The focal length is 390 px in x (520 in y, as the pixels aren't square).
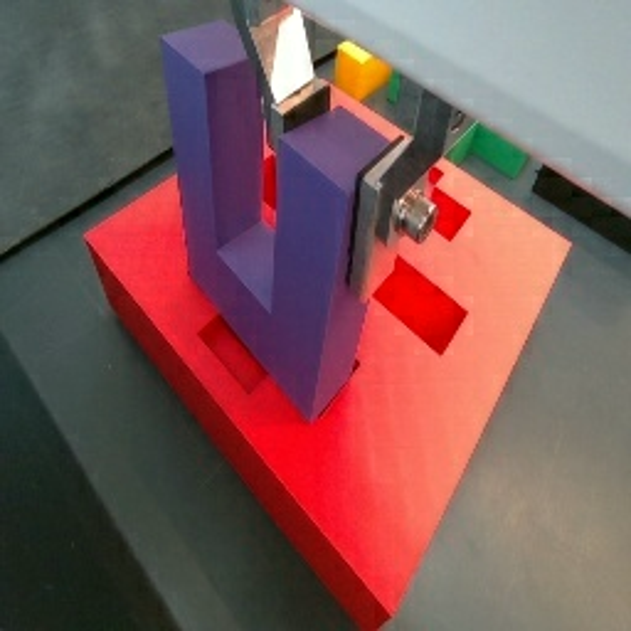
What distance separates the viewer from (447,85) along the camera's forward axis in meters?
0.068

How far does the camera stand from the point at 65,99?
312 millimetres

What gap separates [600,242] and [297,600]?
35.4 centimetres

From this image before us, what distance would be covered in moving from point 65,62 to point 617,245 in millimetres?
495

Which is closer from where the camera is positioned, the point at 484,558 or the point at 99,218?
the point at 484,558

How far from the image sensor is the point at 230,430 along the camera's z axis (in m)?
0.191

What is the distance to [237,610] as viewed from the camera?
19.0 cm

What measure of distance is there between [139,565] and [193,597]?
31 millimetres

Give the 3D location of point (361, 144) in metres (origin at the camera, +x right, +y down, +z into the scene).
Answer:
(0.018, -0.043, 0.128)

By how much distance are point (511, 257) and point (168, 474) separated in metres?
0.237

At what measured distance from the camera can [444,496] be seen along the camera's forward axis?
0.564ft

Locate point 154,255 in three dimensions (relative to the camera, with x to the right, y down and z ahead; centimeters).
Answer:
(-9.2, -2.8, 23.0)

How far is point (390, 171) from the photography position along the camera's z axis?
4.39 inches

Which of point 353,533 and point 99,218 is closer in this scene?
point 353,533

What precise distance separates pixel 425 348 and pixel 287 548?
0.110m

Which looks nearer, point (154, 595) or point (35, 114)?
point (154, 595)

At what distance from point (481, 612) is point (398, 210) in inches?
6.81

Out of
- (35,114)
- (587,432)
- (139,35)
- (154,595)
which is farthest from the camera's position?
(139,35)

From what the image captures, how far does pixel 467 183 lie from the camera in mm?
289

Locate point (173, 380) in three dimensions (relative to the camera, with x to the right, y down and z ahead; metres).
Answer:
(-0.081, 0.028, 0.231)

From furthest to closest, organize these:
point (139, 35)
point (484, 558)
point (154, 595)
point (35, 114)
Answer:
point (139, 35) → point (35, 114) → point (484, 558) → point (154, 595)

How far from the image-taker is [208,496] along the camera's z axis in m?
0.217

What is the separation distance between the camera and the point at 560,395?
267 mm
